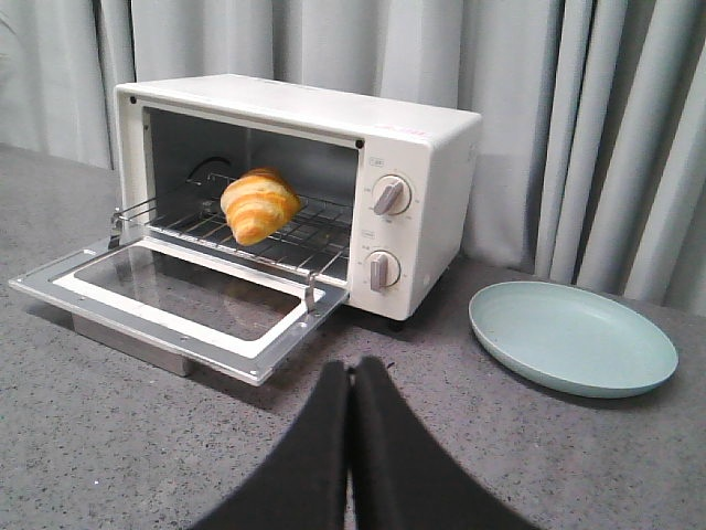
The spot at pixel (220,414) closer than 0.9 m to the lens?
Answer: Yes
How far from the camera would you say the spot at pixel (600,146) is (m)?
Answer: About 0.68 m
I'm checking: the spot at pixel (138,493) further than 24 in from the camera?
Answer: No
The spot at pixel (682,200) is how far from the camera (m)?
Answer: About 0.65 m
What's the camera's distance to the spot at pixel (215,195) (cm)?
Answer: About 73 cm
